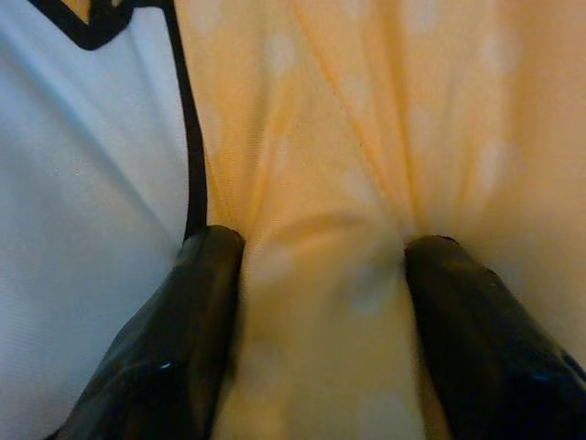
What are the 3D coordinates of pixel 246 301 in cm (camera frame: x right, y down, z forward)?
(-1.0, 1.6, 7.4)

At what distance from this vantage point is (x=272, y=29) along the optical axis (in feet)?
0.295

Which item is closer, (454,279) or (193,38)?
(454,279)

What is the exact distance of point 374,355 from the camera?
7.5 cm

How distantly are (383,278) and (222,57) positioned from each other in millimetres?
67

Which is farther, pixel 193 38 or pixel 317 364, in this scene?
pixel 193 38

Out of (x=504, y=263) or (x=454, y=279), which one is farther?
(x=504, y=263)

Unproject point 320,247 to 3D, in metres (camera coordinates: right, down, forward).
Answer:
(0.005, 0.006, 0.083)

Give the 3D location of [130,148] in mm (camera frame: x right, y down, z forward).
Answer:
(-44, -19, 98)

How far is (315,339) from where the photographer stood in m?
0.073

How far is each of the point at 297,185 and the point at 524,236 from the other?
56 mm

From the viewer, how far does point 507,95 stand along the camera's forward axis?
0.293 feet

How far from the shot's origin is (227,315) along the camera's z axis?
0.071 meters

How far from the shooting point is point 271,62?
0.091m

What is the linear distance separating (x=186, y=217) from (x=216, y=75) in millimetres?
37

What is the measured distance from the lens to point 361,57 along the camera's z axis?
89 millimetres

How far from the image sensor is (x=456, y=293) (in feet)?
0.219

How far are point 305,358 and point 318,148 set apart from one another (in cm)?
4.7

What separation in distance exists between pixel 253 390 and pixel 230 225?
0.126ft

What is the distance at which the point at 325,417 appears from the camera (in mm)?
70

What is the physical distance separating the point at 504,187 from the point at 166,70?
9.1 cm
